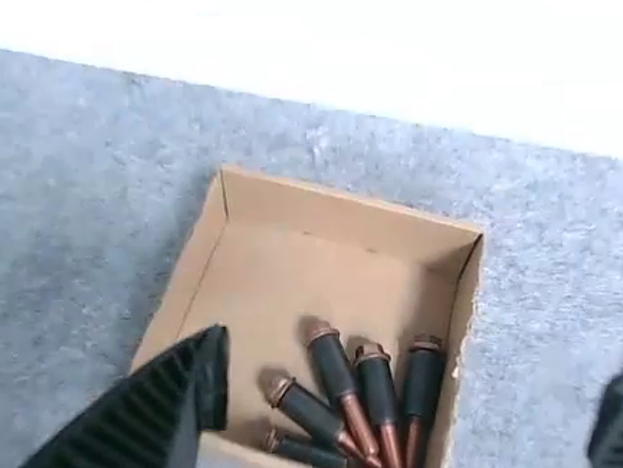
- 3D distance between pixel (206, 216) and pixel (85, 143): 14.0 cm
- pixel (206, 216) z-depth: 36.0 cm
- camera range to pixel (520, 172): 42.9 cm
- pixel (488, 306) z distance from camera: 38.3 cm
- distance camera to pixel (10, 444): 34.4 cm
- further back: pixel (189, 126) or pixel (475, 330): pixel (189, 126)
